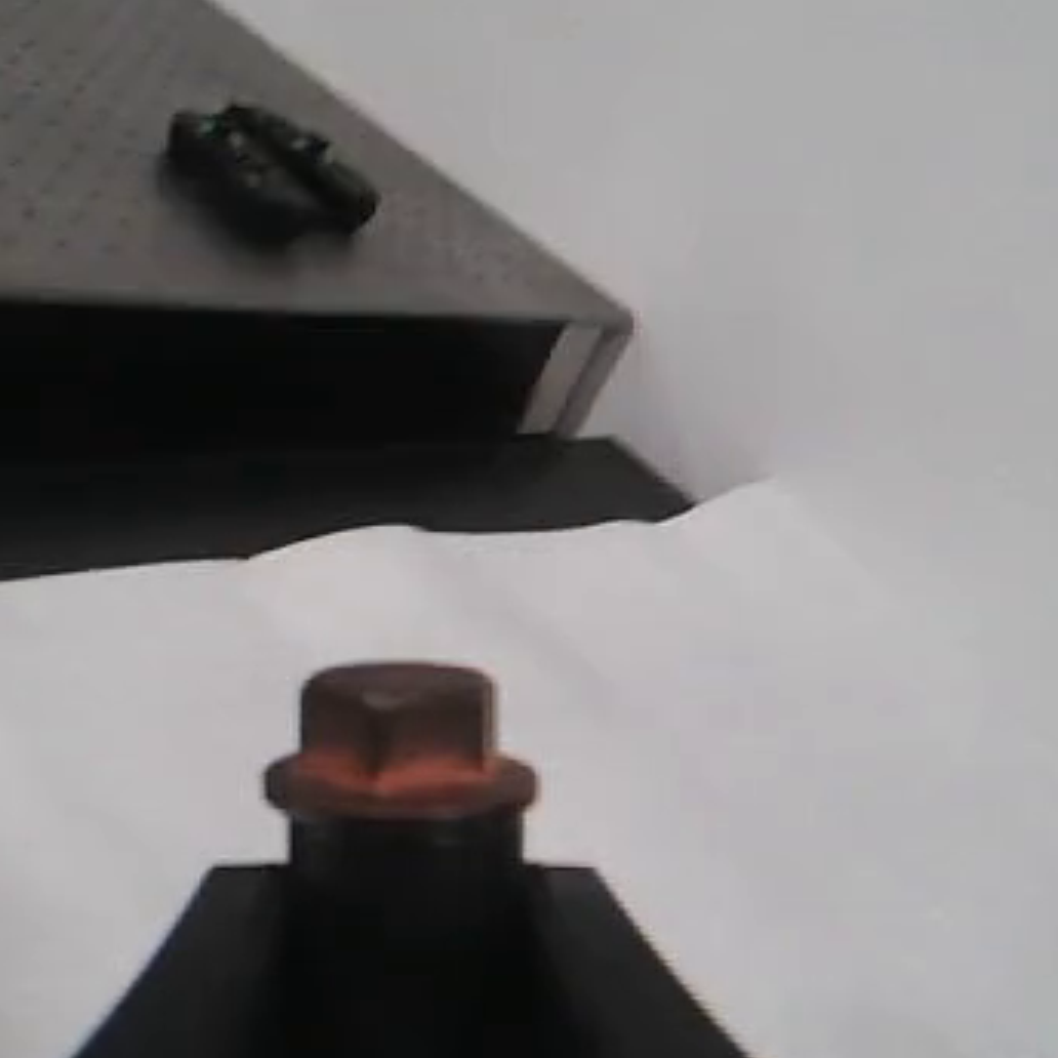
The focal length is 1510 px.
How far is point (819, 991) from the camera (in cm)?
50.1
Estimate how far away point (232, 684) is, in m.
0.51
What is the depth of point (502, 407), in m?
0.82
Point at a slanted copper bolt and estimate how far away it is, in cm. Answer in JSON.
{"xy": [401, 798], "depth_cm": 10.4}
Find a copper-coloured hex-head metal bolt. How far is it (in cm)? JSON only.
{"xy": [395, 730], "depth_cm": 10.6}
